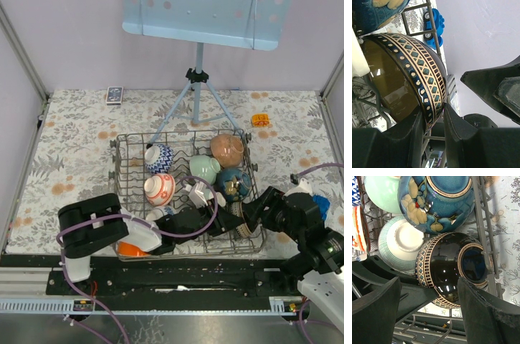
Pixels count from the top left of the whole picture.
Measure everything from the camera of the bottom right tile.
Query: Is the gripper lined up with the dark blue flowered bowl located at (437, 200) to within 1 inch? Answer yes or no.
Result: no
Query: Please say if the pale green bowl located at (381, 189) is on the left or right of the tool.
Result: Left, that's it.
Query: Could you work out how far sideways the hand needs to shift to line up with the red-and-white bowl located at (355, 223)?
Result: Probably 6.3 inches left.
